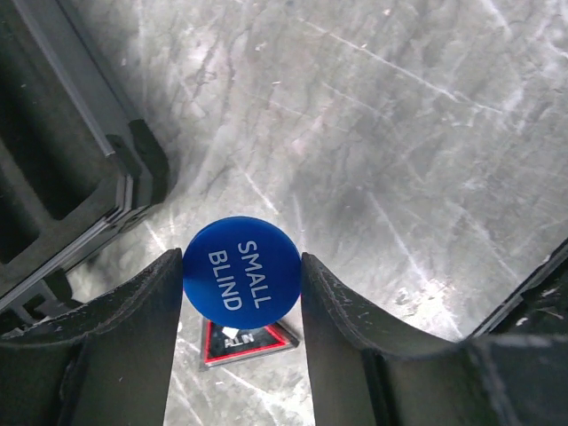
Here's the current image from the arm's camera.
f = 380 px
How far away from the viewer does point (508, 222) sit, in inches? 7.5
Where along the depth axis is point (370, 216), counting from the camera, in inches? 8.2
So how far away from us is point (283, 91) in this picture, in inches? 8.2
how about point (273, 117), is it farther than 4 in from the camera yes
Depth estimate for point (327, 42), please. (in inches) 7.8
